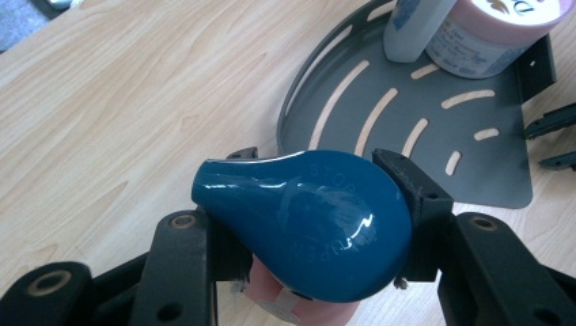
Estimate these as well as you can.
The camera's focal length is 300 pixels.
Does a 2cm opening suffice to grasp the glossy teal teardrop-shaped cap at (310,205) across its width? Yes or no?
No
how far away is the glossy teal teardrop-shaped cap at (310,205) from the camera in this shot
Tell me briefly.
Approximately 7.3cm.
